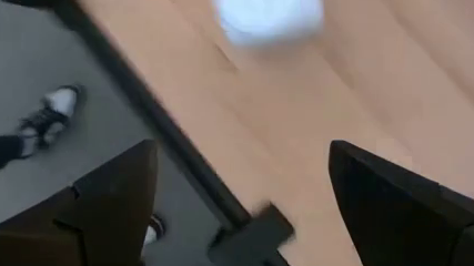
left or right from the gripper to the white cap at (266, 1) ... Right.
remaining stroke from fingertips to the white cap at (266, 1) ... 5.8 cm.
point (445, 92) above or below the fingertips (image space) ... Above.
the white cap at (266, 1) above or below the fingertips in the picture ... Above.
